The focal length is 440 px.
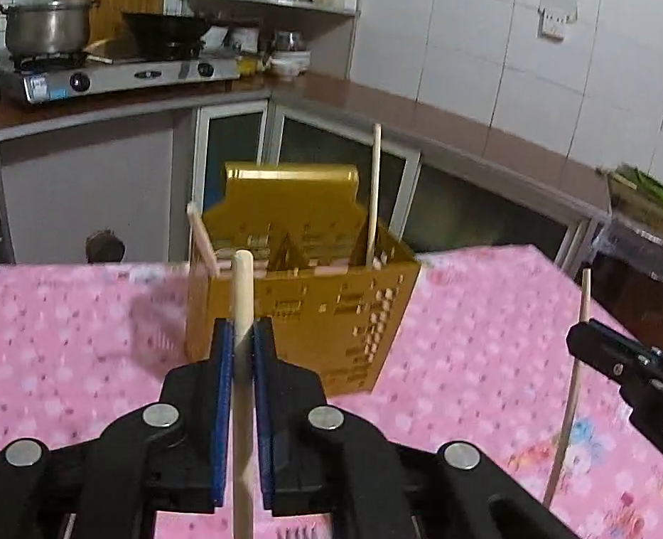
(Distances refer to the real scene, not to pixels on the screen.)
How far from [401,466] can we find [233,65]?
55.57 inches

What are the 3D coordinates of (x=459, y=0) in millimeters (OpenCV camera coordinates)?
(544, -994, 1412)

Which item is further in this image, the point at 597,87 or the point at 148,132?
the point at 597,87

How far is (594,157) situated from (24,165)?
1792 millimetres

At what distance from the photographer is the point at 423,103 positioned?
5.417 feet

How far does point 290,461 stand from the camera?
0.236 feet

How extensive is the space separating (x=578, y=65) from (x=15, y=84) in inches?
69.17

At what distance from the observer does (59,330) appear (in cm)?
33.0

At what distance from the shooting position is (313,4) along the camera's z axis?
4.868 ft

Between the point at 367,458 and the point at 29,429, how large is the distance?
0.941 feet

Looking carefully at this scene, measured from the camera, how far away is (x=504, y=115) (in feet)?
4.96

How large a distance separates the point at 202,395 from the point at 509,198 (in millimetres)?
1125

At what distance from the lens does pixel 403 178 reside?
1216mm

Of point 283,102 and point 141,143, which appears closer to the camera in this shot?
point 141,143

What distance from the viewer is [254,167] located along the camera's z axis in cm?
30.5

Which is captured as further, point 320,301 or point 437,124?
point 437,124

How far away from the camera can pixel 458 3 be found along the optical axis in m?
1.42

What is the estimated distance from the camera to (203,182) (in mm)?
1303

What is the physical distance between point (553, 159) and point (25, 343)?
148.9cm

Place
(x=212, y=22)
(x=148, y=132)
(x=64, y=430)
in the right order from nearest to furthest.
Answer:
(x=64, y=430) → (x=148, y=132) → (x=212, y=22)

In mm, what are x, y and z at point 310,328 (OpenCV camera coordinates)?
(-13, 40, 299)

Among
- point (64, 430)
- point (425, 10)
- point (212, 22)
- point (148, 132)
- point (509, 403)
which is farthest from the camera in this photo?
point (425, 10)

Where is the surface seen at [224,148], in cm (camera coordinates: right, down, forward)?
(-32.9, -37.8, 131.1)
